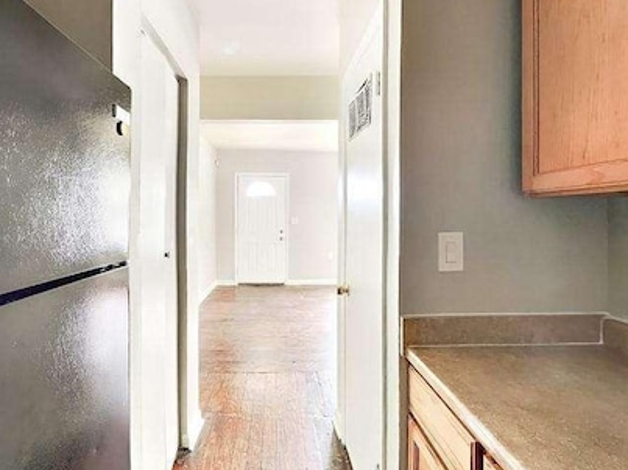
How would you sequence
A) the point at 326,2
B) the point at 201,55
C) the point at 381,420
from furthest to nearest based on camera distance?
the point at 201,55, the point at 326,2, the point at 381,420

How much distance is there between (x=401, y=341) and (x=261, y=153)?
8135 millimetres

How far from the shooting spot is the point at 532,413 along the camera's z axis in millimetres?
1056

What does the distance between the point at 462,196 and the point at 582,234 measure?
0.39 m

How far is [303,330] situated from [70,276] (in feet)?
16.7

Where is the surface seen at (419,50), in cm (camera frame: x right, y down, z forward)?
(32, -56, 154)

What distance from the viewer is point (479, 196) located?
5.15 ft

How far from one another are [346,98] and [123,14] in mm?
1315

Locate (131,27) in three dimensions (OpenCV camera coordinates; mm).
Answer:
(-629, -716, 1687)

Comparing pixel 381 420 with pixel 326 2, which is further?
pixel 326 2

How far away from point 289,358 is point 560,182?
3.52 metres

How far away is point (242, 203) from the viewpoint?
9.43m

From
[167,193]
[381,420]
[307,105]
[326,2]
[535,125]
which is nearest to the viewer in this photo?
[535,125]

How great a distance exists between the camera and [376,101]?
185cm

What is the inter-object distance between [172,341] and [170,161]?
0.92m

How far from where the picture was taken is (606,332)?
1.57m

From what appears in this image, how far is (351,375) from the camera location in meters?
2.54

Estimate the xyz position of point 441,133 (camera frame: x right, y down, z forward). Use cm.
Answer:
(38, -31, 155)

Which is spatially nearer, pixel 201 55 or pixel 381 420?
pixel 381 420

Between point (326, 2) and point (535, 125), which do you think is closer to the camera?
point (535, 125)

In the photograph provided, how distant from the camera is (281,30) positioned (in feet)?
11.4

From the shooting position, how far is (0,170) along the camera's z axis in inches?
19.8

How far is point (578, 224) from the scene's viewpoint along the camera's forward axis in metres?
1.60
